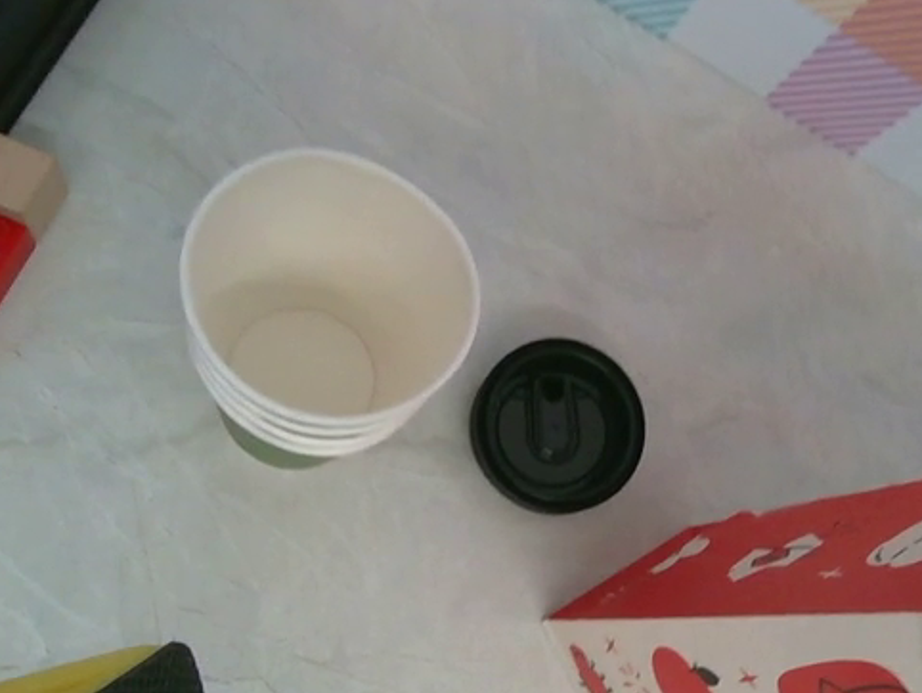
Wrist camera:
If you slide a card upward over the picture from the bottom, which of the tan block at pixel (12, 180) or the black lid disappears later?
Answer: the tan block
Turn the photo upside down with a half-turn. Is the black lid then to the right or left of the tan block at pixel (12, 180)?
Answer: left
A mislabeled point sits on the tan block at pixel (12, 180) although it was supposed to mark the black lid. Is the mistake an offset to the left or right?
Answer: left
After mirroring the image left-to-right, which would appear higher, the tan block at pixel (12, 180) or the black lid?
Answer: the tan block
